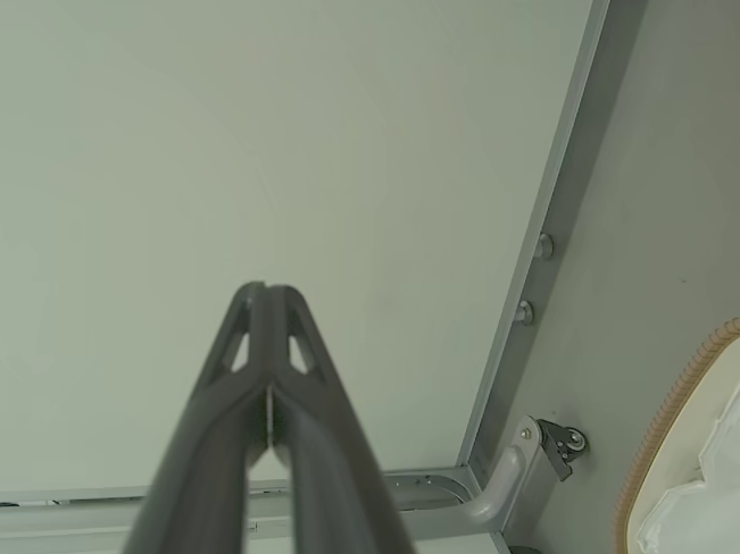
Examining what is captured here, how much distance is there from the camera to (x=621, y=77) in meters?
0.716

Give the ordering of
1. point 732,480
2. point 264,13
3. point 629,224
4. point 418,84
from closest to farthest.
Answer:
1. point 732,480
2. point 264,13
3. point 418,84
4. point 629,224

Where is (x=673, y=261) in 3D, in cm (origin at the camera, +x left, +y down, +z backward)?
(-31.2, -1.7, -65.6)

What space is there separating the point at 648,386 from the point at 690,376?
10.25 inches

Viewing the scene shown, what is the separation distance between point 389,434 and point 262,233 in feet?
1.373

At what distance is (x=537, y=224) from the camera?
0.768 meters

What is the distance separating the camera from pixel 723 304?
1.973 ft

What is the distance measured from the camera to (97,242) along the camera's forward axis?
617 millimetres

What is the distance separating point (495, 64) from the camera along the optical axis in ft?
2.095

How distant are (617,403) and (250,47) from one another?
0.599 meters

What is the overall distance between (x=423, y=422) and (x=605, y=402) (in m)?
0.267

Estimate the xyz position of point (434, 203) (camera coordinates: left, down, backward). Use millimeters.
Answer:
(-77, -90, -714)

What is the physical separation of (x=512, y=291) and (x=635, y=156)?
8.88 inches

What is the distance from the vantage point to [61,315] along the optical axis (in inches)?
25.64

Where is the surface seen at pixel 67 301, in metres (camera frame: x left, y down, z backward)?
(0.378, 0.033, -0.644)

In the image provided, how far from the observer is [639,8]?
678mm

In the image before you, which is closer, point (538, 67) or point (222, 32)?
point (222, 32)

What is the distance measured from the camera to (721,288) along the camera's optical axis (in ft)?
1.977

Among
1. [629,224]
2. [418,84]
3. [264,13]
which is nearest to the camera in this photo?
[264,13]

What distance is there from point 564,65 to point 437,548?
0.654 meters

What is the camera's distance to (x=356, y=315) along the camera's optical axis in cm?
77.6

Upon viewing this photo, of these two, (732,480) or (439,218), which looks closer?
(732,480)

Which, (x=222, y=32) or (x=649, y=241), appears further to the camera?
(x=649, y=241)
